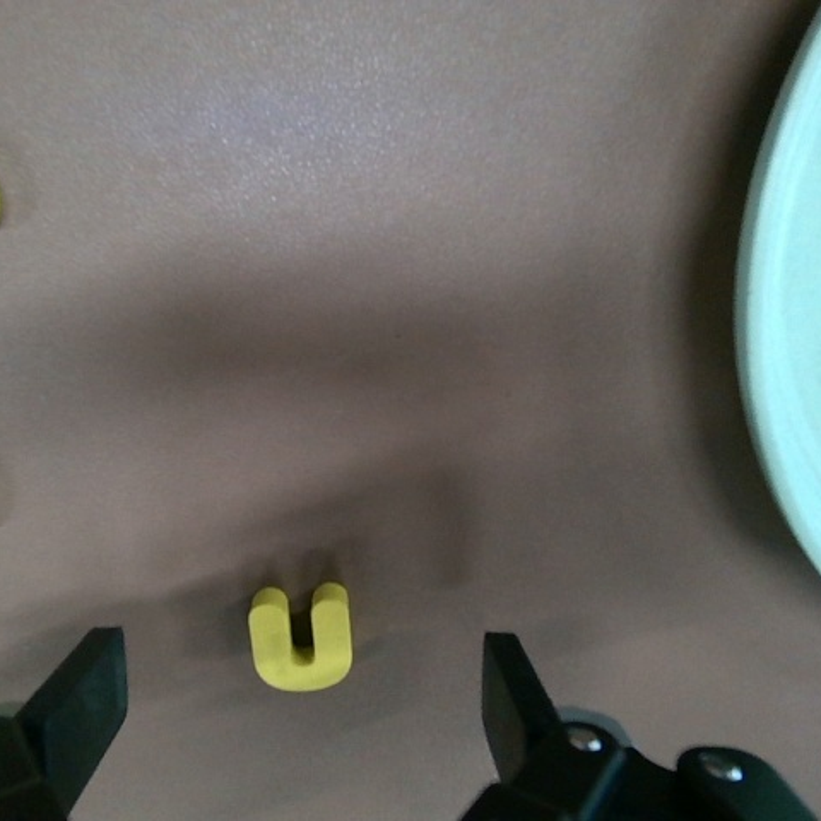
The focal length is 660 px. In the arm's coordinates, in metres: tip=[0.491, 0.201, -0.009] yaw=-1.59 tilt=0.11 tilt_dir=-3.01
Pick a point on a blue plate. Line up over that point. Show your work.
Blue plate: pixel (818, 247)
Spot straight below the gripper: (309, 654)
Gap right in the picture ≈ 0.106 m
Gap up in the picture ≈ 0.097 m
Picture right, in the arm's axes = (cos(yaw), sin(yaw)) = (cos(-1.59), sin(-1.59)) = (-0.019, -1.000)
Picture up, in the arm's axes = (-sin(yaw), cos(yaw)) = (1.000, -0.019)
Move = gap right × picture right + gap up × picture up = 0.106 × (-0.019, -1.000) + 0.097 × (1.000, -0.019) = (0.095, -0.108) m
Goal = tip + move = (0.491, 0.201) + (0.095, -0.108) = (0.586, 0.093) m
Length of the move = √(0.095² + (-0.108)²) = 0.144 m
Lined up already (within 0.02 m)? 0.144 ≥ 0.02, so no
